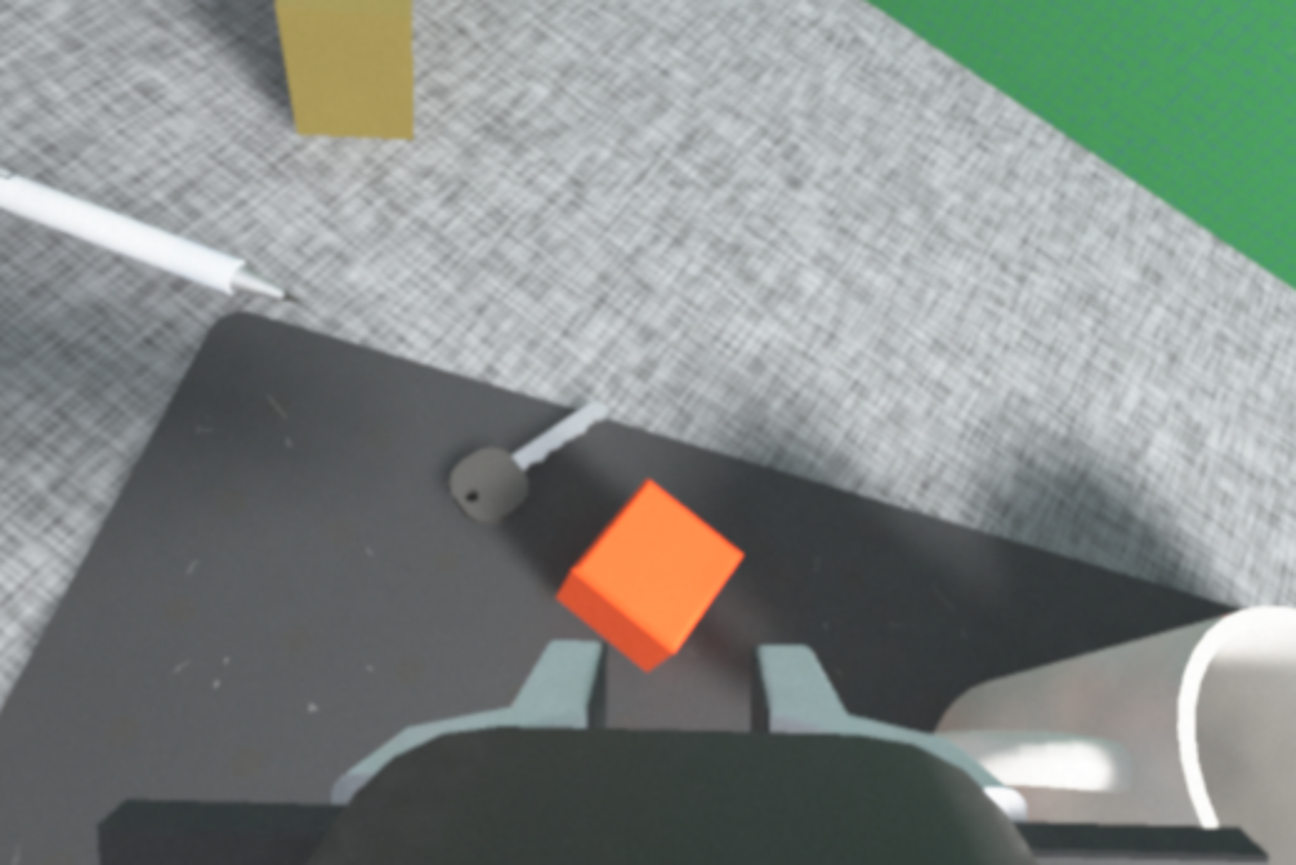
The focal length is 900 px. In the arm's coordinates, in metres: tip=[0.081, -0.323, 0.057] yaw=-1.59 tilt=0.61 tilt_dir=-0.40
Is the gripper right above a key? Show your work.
Key: pixel (507, 472)
Going straight down, the gripper lands at: (579, 752)
Gap right in the picture ≈ -0.026 m
Gap up in the picture ≈ 0.074 m
Picture right, in the arm's axes = (cos(yaw), sin(yaw)) = (cos(-1.59), sin(-1.59)) = (-0.019, -1.000)
Picture up, in the arm's axes = (-sin(yaw), cos(yaw)) = (1.000, -0.019)
Move = gap right × picture right + gap up × picture up = -0.026 × (-0.019, -1.000) + 0.074 × (1.000, -0.019) = (0.074, 0.025) m
Goal = tip + move = (0.081, -0.323) + (0.074, 0.025) = (0.155, -0.298) m
Length of the move = √(0.074² + 0.025²) = 0.078 m
Lined up (within 0.02 m)? 0.078 ≥ 0.02, so no
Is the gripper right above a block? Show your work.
Block: pixel (649, 577)
Going straight down, the gripper lands at: (579, 752)
Gap right in the picture ≈ 0.010 m
Gap up in the picture ≈ 0.039 m
Picture right, in the arm's axes = (cos(yaw), sin(yaw)) = (cos(-1.59), sin(-1.59)) = (-0.019, -1.000)
Picture up, in the arm's axes = (-sin(yaw), cos(yaw)) = (1.000, -0.019)
Move = gap right × picture right + gap up × picture up = 0.010 × (-0.019, -1.000) + 0.039 × (1.000, -0.019) = (0.039, -0.011) m
Goal = tip + move = (0.081, -0.323) + (0.039, -0.011) = (0.120, -0.334) m
Length of the move = √(0.039² + (-0.011)²) = 0.041 m
Lined up (within 0.02 m)? 0.041 ≥ 0.02, so no
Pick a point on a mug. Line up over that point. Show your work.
Mug: pixel (1267, 769)
Going straight down, the gripper lands at: (579, 752)
Gap right in the picture ≈ 0.161 m
Gap up in the picture ≈ -0.002 m
Picture right, in the arm's axes = (cos(yaw), sin(yaw)) = (cos(-1.59), sin(-1.59)) = (-0.019, -1.000)
Picture up, in the arm's axes = (-sin(yaw), cos(yaw)) = (1.000, -0.019)
Move = gap right × picture right + gap up × picture up = 0.161 × (-0.019, -1.000) + (-0.002) × (1.000, -0.019) = (-0.005, -0.161) m
Goal = tip + move = (0.081, -0.323) + (-0.005, -0.161) = (0.076, -0.484) m
Length of the move = √((-0.005)² + (-0.161)²) = 0.161 m
Lined up before the move (within 0.02 m)? 0.161 ≥ 0.02, so no
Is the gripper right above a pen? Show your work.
Pen: pixel (68, 213)
Going straight down, the gripper lands at: (579, 752)
Gap right in the picture ≈ -0.159 m
Gap up in the picture ≈ 0.137 m
Picture right, in the arm's axes = (cos(yaw), sin(yaw)) = (cos(-1.59), sin(-1.59)) = (-0.019, -1.000)
Picture up, in the arm's axes = (-sin(yaw), cos(yaw)) = (1.000, -0.019)
Move = gap right × picture right + gap up × picture up = -0.159 × (-0.019, -1.000) + 0.137 × (1.000, -0.019) = (0.140, 0.156) m
Goal = tip + move = (0.081, -0.323) + (0.140, 0.156) = (0.221, -0.167) m
Length of the move = √(0.140² + 0.156²) = 0.210 m
Lined up (within 0.02 m)? 0.210 ≥ 0.02, so no
